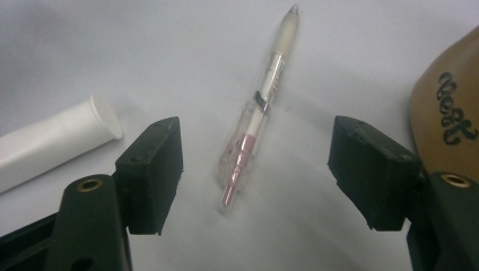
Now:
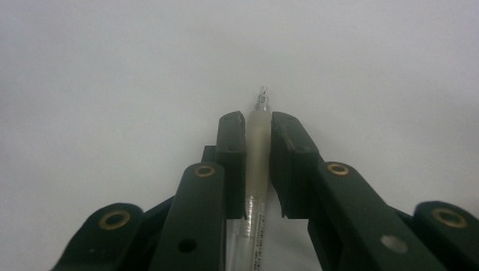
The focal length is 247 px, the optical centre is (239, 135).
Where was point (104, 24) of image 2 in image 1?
out of view
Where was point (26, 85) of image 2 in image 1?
[141, 0]
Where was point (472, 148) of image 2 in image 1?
[443, 48]
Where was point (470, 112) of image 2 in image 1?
[449, 28]
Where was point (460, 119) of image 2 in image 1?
[440, 31]
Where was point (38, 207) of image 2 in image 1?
[149, 58]
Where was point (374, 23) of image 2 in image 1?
out of view
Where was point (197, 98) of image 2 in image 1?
[248, 11]
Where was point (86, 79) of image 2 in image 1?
out of view
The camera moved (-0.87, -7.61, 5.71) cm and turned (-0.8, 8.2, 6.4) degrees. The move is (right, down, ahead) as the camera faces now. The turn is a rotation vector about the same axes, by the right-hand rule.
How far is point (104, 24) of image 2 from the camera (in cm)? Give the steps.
In image 1: out of view, so can't triangulate
Estimated depth: about 14.8 cm
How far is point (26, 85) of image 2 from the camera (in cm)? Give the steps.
In image 1: (141, 0)
Lens distortion: small
Corrected for the turn = (141, 0) rotated by (0.8, -8.2, -6.4) degrees = (80, 0)
Parallax in y = 0 - 85 = -85 px
Pixels from centre = 0 - 135 = -135 px
Depth = (focal length * move down - pixels from centre * move ahead) / parallax = (247 * (-7.61) - (-135) * 5.71) / (-85) = (-1879.67 - (-770.85)) / (-85) = -1108.82 / (-85) = 13.0 cm
